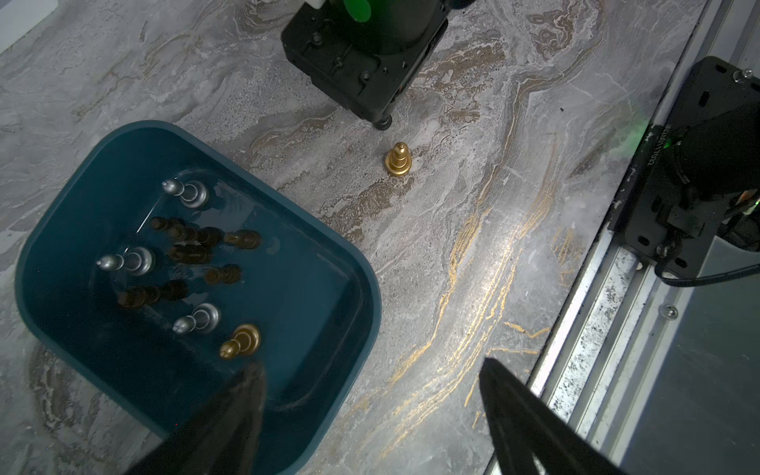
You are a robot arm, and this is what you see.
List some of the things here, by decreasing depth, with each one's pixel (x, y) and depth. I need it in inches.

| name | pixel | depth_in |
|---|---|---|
| gold chess piece | [398, 162] | 9.4 |
| teal plastic bin | [306, 305] | 9.3 |
| dark brown chess piece | [209, 237] | 9.2 |
| dark brown chess piece | [230, 273] | 9.1 |
| dark brown chess piece | [243, 239] | 9.0 |
| gold chess piece | [245, 340] | 8.8 |
| dark brown chess piece | [159, 223] | 8.8 |
| dark brown chess piece | [187, 254] | 8.5 |
| dark brown chess piece | [178, 232] | 8.4 |
| dark brown chess piece | [137, 297] | 7.7 |

